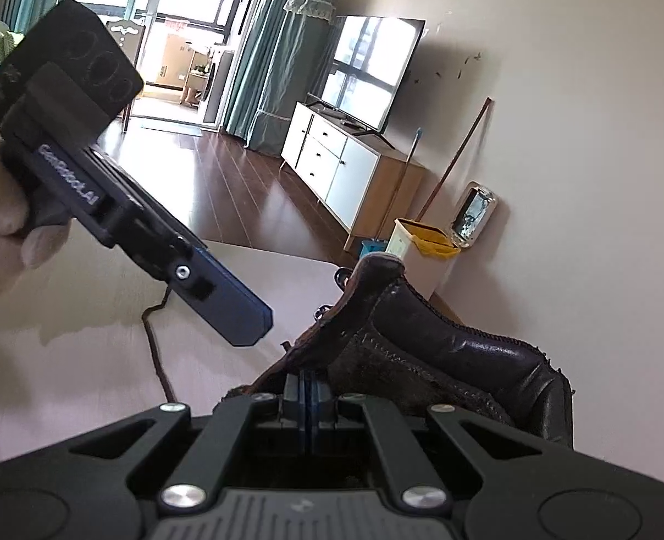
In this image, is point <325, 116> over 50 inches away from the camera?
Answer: yes
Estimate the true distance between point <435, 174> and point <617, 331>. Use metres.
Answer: 1.253 metres
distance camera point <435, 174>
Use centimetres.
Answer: 208.6 centimetres
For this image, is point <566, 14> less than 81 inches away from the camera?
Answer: yes
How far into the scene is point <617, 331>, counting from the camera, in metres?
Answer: 1.146 metres
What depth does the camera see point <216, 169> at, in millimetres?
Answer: 2812 millimetres
